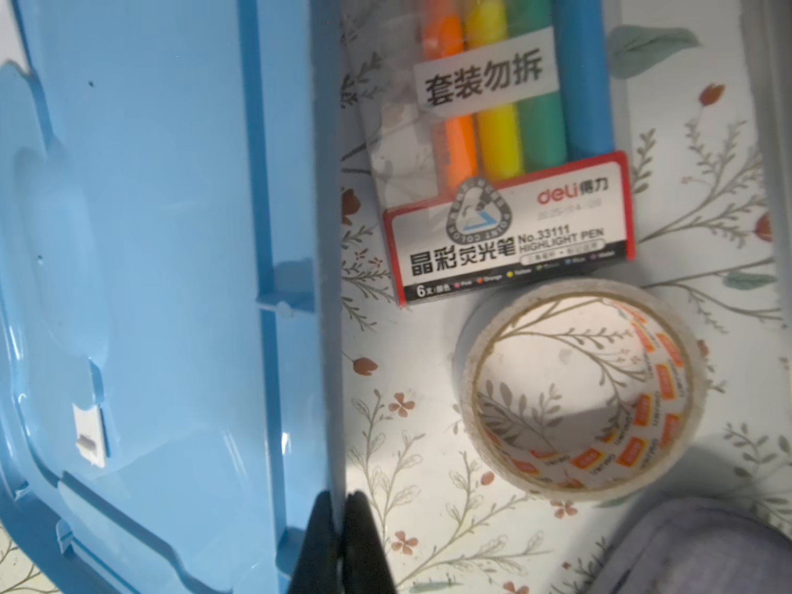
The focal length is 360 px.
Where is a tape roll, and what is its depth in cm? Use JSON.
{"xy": [579, 385], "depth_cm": 16.5}
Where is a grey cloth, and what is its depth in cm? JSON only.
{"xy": [706, 567], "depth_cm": 13.9}
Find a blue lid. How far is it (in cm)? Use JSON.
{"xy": [129, 276], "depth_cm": 11.6}
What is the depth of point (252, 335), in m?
0.10
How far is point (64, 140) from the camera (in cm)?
11.5
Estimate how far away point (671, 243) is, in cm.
14.8
